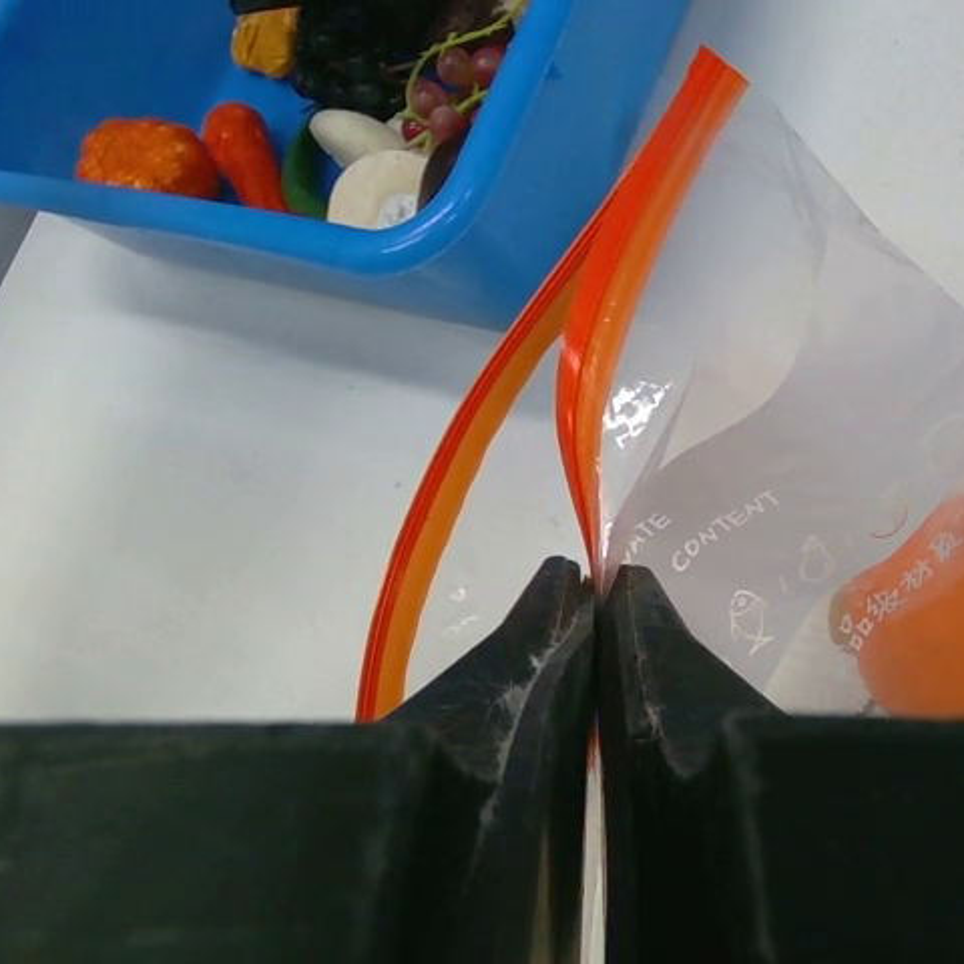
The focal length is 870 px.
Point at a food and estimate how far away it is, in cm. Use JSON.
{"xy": [141, 151], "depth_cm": 49.9}
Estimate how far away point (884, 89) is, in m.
0.402
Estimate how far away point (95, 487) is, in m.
0.521
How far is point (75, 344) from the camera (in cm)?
57.2
